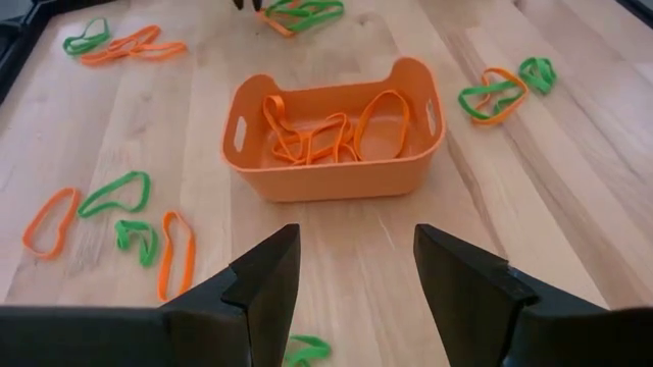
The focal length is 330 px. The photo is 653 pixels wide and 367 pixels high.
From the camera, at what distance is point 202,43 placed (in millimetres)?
417

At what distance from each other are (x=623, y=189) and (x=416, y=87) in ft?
0.541

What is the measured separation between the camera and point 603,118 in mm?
268

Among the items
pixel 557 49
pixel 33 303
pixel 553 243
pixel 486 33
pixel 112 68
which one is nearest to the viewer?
pixel 553 243

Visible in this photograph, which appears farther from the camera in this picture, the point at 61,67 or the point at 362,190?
the point at 61,67

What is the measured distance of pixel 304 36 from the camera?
0.393m

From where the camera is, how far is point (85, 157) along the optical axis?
336mm

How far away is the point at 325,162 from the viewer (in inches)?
11.10

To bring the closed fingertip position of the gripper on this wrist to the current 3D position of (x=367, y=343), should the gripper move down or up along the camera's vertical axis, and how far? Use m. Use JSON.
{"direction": "down", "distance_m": 0.079}

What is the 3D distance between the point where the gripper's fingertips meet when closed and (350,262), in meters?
0.131

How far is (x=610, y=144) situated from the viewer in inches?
10.03

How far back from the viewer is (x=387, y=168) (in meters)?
0.212

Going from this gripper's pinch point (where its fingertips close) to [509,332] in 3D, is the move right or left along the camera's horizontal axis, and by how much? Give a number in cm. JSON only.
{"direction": "right", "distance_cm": 2.3}

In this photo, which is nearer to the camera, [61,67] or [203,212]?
[203,212]

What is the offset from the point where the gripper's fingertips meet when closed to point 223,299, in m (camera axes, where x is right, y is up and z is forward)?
(-0.029, -0.002, -0.049)

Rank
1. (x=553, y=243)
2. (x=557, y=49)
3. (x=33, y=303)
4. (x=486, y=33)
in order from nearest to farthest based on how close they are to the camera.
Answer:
(x=553, y=243)
(x=33, y=303)
(x=557, y=49)
(x=486, y=33)

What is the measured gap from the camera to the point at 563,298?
2.37 inches

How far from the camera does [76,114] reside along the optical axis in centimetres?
37.8

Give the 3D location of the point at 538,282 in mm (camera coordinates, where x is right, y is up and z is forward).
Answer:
(42, -20, 67)

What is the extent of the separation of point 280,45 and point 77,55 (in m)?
0.292

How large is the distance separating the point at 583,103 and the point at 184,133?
0.368 m

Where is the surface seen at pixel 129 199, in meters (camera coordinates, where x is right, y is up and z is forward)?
(-0.181, -0.011, 0.297)

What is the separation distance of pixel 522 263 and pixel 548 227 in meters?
0.034

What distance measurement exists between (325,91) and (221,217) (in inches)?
5.41

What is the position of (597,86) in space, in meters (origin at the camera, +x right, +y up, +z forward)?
(0.235, 0.088, 0.287)

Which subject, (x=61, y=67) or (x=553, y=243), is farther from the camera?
(x=61, y=67)
